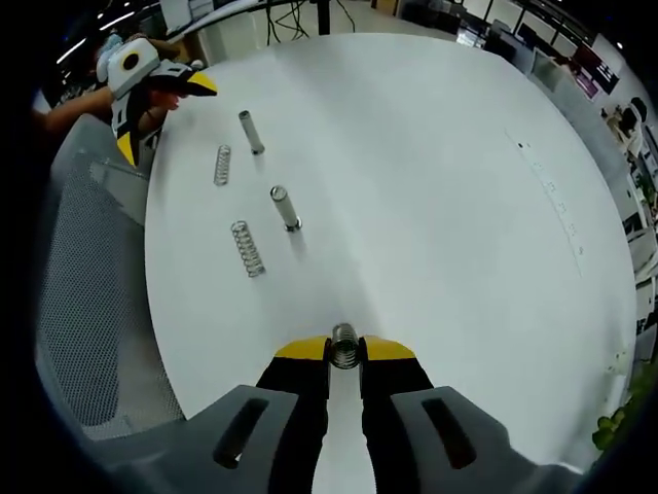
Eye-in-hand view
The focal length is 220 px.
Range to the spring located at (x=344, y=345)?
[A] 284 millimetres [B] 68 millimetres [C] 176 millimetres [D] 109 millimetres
[D]
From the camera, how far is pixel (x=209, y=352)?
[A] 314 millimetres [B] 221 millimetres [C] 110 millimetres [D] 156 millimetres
[D]
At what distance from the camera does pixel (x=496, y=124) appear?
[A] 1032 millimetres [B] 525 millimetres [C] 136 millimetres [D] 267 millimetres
[D]
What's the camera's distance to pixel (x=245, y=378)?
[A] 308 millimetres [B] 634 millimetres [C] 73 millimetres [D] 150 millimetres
[D]
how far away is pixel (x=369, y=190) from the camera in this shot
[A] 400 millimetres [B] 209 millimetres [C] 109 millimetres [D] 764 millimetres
[B]
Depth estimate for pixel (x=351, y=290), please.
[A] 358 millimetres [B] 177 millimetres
[B]
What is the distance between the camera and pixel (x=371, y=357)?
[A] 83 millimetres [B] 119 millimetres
[A]
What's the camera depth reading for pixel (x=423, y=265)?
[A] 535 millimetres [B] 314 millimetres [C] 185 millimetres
[C]
